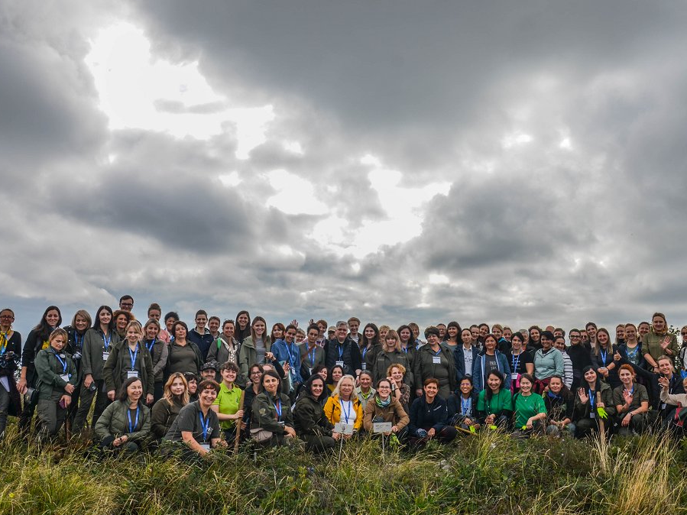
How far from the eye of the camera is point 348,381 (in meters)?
9.08

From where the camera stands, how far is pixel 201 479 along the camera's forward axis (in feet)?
21.9

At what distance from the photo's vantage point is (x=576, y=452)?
8.04 meters

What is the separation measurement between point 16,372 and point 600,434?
974 cm

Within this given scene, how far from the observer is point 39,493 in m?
6.07

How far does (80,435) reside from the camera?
7942mm

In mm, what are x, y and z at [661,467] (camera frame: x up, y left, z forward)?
(-2855, -4321, 7521)

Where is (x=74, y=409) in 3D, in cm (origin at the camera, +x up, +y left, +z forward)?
(-241, 426, 899)

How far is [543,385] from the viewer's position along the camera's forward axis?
10461 millimetres

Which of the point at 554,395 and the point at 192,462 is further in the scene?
the point at 554,395

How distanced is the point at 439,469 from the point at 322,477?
1.64m

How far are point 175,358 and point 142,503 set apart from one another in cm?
349

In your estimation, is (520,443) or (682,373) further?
(682,373)

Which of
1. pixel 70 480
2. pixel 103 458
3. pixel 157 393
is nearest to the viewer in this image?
pixel 70 480

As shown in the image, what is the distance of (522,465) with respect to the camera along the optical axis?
7418 mm

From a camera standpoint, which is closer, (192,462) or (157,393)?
(192,462)

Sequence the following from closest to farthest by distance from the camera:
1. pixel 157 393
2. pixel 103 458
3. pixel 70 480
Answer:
pixel 70 480
pixel 103 458
pixel 157 393

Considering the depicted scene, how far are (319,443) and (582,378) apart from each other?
512 cm

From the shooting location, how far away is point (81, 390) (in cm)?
883

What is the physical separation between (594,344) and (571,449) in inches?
142

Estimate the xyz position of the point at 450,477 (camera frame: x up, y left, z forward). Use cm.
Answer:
(-282, -137, 712)

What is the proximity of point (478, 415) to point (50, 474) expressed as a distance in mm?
7102

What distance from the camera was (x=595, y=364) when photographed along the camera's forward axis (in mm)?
10759
